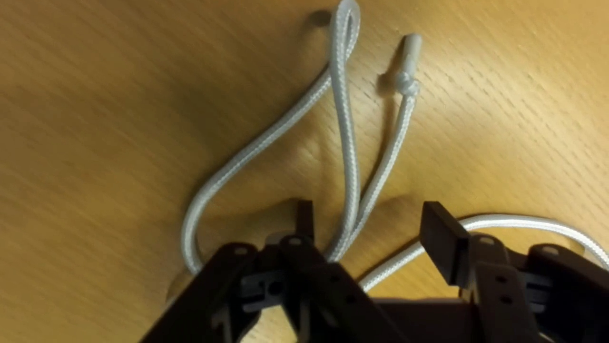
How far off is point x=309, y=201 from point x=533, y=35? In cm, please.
Roughly 13.9 cm.
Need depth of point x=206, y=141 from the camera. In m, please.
Roughly 0.160 m.
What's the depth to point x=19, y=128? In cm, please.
Roughly 14.7 cm.
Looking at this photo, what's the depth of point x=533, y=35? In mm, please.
Roughly 174 mm.
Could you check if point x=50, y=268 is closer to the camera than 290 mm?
Yes.
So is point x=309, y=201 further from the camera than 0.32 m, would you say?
No.
